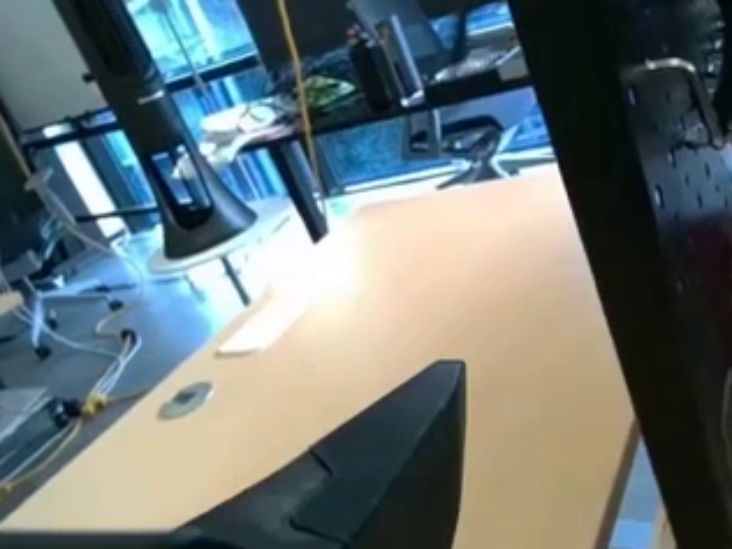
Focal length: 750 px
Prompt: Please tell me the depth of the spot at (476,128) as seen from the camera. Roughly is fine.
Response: 121 inches

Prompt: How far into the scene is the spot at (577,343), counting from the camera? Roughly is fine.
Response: 32 inches

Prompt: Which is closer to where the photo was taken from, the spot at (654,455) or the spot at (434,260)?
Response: the spot at (654,455)

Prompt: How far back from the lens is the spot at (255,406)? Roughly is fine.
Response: 38 inches

